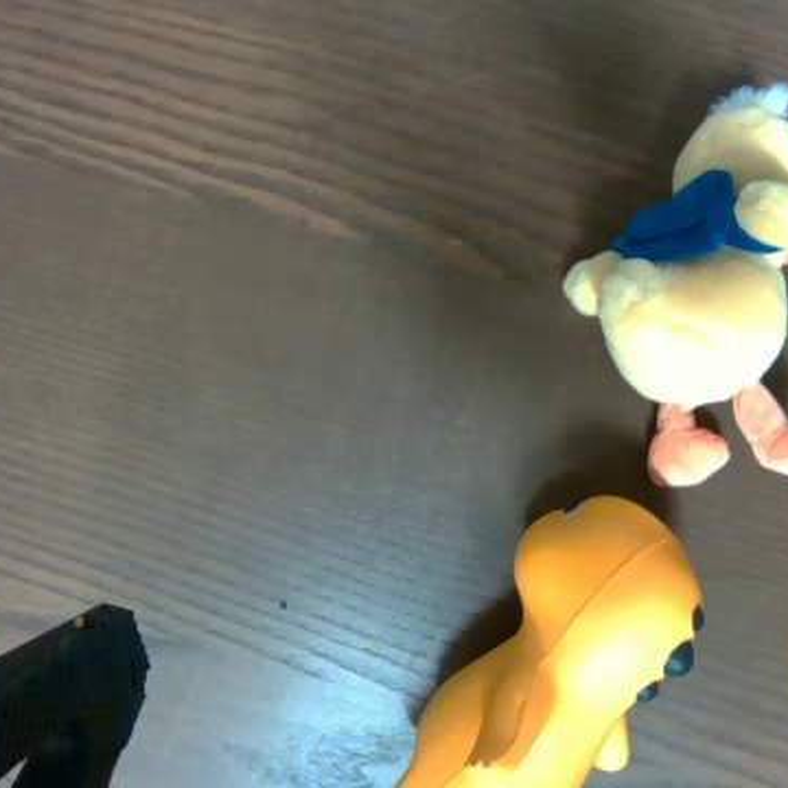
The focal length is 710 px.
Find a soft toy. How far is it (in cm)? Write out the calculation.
Position in the image: (684, 292)
Edges: (568, 295), (784, 281)
Span in the image = sqrt((784 - 568)^2 + (295 - 281)^2) = 216 px
Physical span: about 8.0 cm
Distance from the camera = focal length * physical span / span in the image = 710 * 8.0 / 216 = 26.3 cm
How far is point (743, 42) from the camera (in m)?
0.312
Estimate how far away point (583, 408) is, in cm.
29.9
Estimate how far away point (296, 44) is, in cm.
31.1
